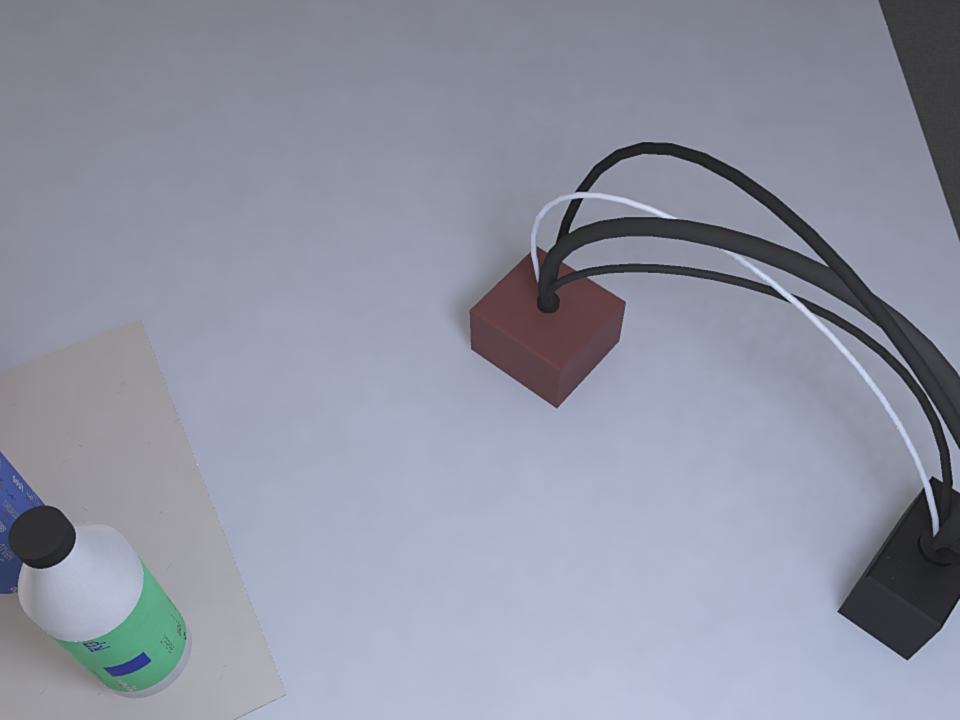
From the viewpoint of this photo, the surface at 825,220 is 89.7 cm away.
The Euclidean distance from the surface at 104,653 to the bottle at 99,602 measures 5.5 cm.
The range from the camera to the surface at 637,565 is 72.6 cm.
The estimated distance from the surface at 131,681 to the surface at 825,220 is 65.8 cm.
The nearer to the camera, of the surface at 104,653 and the surface at 689,522, is the surface at 104,653.
Looking through the camera, the bottle at 99,602 is about 56.6 cm away.
